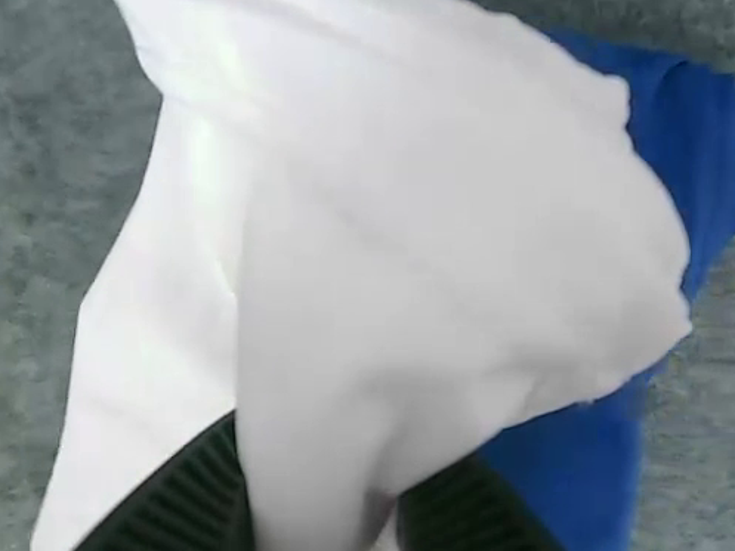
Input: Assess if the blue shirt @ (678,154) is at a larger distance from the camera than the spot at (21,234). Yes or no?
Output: No
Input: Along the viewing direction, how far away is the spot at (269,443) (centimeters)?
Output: Approximately 11.0 centimeters
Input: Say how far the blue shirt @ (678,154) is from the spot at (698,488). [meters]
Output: Approximately 0.113 meters
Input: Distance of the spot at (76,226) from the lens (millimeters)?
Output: Approximately 194 millimeters
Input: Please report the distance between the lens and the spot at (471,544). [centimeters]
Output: Approximately 9.1 centimeters
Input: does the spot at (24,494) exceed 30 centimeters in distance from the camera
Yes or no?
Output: No
